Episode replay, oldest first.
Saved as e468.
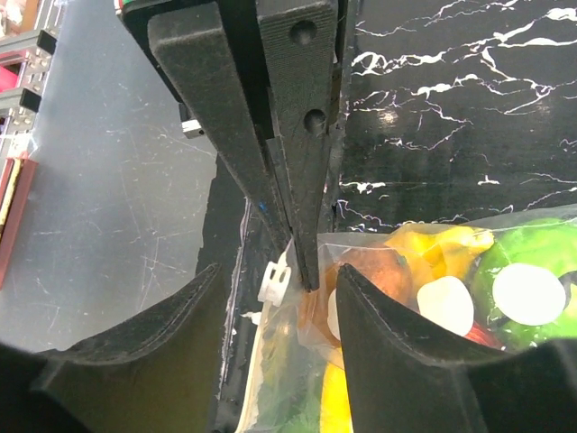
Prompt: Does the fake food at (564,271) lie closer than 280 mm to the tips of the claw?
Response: Yes

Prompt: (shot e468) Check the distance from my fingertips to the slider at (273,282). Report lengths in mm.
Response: 5 mm

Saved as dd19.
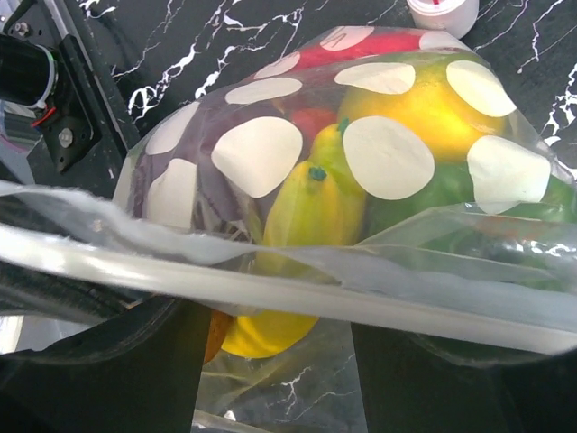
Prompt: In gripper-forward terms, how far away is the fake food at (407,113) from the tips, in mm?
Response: 25 mm

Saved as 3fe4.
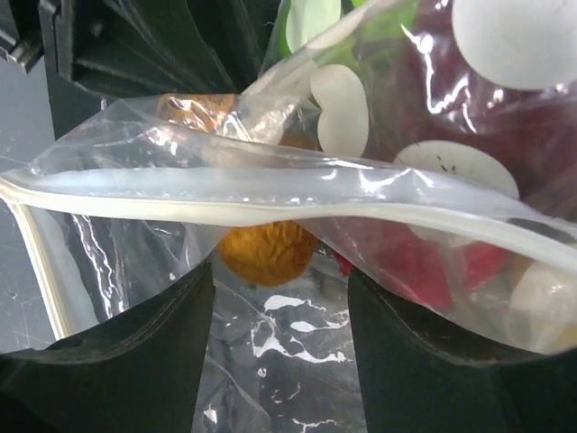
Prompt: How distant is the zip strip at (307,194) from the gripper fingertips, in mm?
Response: 59 mm

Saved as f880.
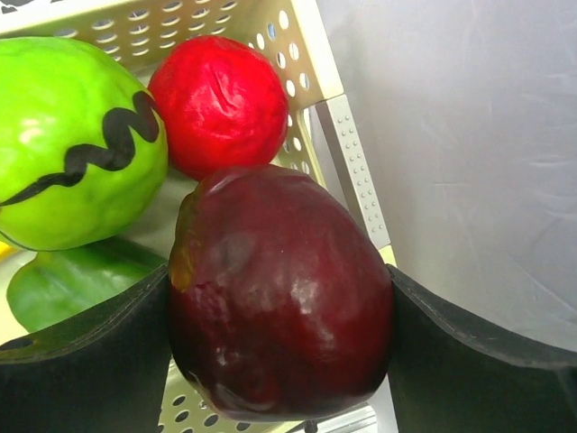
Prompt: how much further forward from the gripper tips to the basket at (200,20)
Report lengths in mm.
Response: 116 mm

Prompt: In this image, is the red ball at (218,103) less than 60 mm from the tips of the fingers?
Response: No

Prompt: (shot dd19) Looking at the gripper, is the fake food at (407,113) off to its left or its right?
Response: Right

